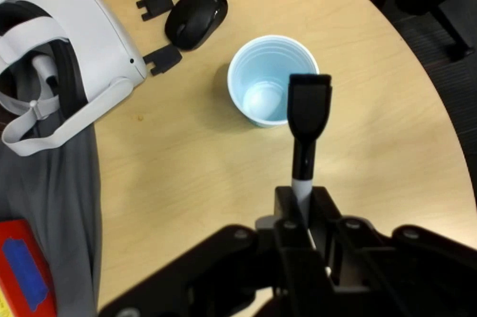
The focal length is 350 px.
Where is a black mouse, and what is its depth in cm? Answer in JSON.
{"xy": [196, 15], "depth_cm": 46.0}
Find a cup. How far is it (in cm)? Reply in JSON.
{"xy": [272, 57], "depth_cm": 40.4}
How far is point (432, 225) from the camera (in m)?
0.471
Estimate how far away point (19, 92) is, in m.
0.459
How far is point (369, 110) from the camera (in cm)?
48.1
